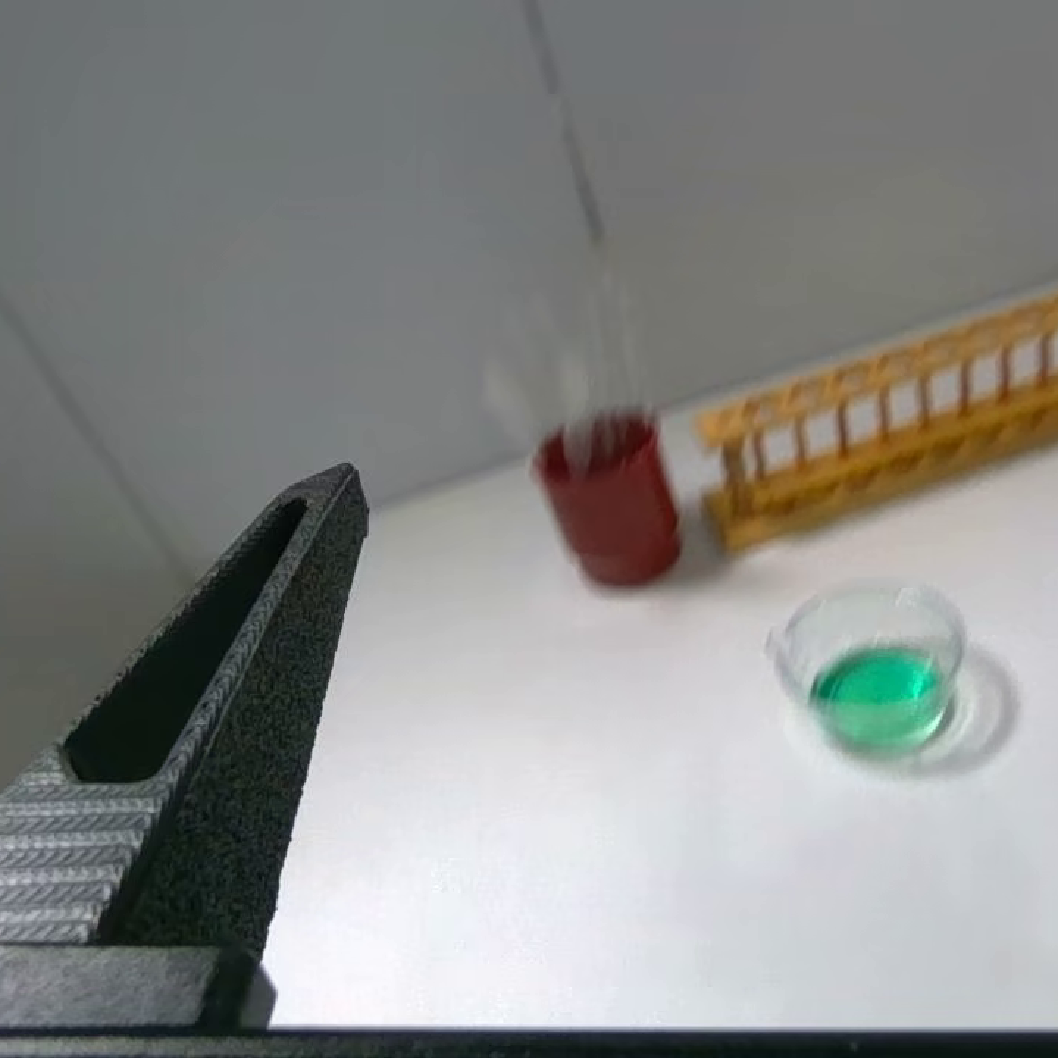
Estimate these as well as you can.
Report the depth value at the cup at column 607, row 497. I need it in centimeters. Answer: 55.6 centimeters
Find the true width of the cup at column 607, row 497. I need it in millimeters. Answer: 72 millimeters
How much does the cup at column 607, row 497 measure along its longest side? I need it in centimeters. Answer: 10.6 centimeters
